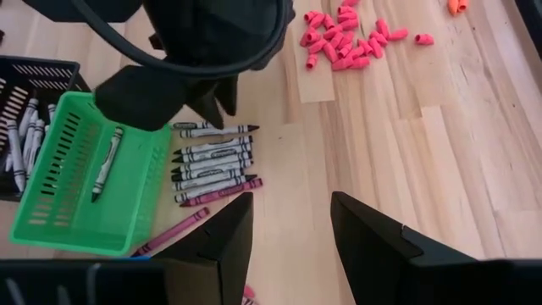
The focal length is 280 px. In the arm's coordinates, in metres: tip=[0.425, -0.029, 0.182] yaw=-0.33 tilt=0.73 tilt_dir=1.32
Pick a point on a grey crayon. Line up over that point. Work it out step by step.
Grey crayon: pixel (243, 140)
Where the gripper would land: (291, 237)
Gap right in the picture ≈ -0.051 m
Gap up in the picture ≈ 0.104 m
Picture right, in the arm's axes = (cos(yaw), sin(yaw)) = (cos(-0.33), sin(-0.33)) = (0.946, -0.324)
Picture up, in the arm's axes = (-sin(yaw), cos(yaw)) = (0.324, 0.946)
Move = gap right * picture right + gap up * picture up = -0.051 * (0.946, -0.324) + 0.104 * (0.324, 0.946) = (-0.015, 0.115) m
Goal = tip + move = (0.425, -0.029) + (-0.015, 0.115) = (0.410, 0.086) m
Length of the move = sqrt((-0.015)^2 + 0.115^2) = 0.116 m
Lined up to begin with (within 0.02 m)? 0.116 >= 0.02, so no
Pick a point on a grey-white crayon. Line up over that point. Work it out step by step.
Grey-white crayon: pixel (181, 185)
Where the gripper would land: (291, 237)
Gap right in the picture ≈ -0.117 m
Gap up in the picture ≈ 0.053 m
Picture right, in the arm's axes = (cos(yaw), sin(yaw)) = (cos(-0.33), sin(-0.33)) = (0.946, -0.324)
Picture up, in the arm's axes = (-sin(yaw), cos(yaw)) = (0.324, 0.946)
Move = gap right * picture right + gap up * picture up = -0.117 * (0.946, -0.324) + 0.053 * (0.324, 0.946) = (-0.094, 0.088) m
Goal = tip + move = (0.425, -0.029) + (-0.094, 0.088) = (0.331, 0.059) m
Length of the move = sqrt((-0.094)^2 + 0.088^2) = 0.129 m
Lined up to begin with (within 0.02 m)? 0.129 >= 0.02, so no
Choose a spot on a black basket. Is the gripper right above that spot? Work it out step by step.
Black basket: pixel (35, 77)
Where the gripper would land: (291, 237)
Gap right in the picture ≈ -0.300 m
Gap up in the picture ≈ 0.179 m
Picture right, in the arm's axes = (cos(yaw), sin(yaw)) = (cos(-0.33), sin(-0.33)) = (0.946, -0.324)
Picture up, in the arm's axes = (-sin(yaw), cos(yaw)) = (0.324, 0.946)
Move = gap right * picture right + gap up * picture up = -0.300 * (0.946, -0.324) + 0.179 * (0.324, 0.946) = (-0.226, 0.267) m
Goal = tip + move = (0.425, -0.029) + (-0.226, 0.267) = (0.199, 0.238) m
Length of the move = sqrt((-0.226)^2 + 0.267^2) = 0.350 m
Lined up (within 0.02 m)? 0.350 >= 0.02, so no
